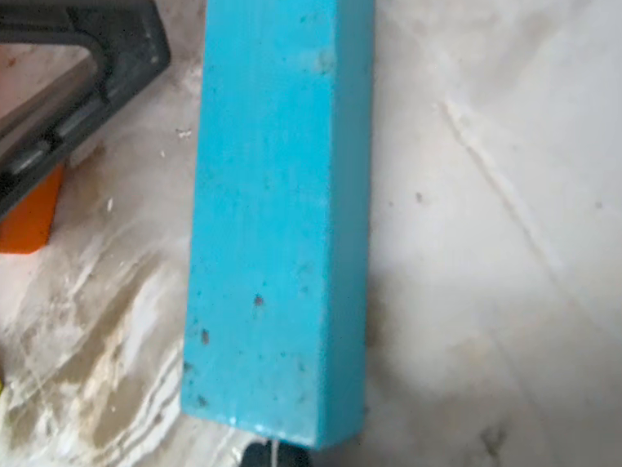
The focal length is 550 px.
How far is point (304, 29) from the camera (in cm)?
9.1
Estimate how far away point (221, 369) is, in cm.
9.0
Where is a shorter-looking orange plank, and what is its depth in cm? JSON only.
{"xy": [19, 235], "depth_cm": 14.0}
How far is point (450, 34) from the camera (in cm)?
9.3
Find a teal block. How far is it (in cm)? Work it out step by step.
Location: (280, 232)
Edges: (198, 151), (369, 156)
Size in pixels = √((369 − 198)² + (156 − 151)²) = 171 px
Real size ≈ 3.0 cm
Depth = focal length × real size ÷ size in pixels = 550 × 3.0 ÷ 171 = 9.6 cm
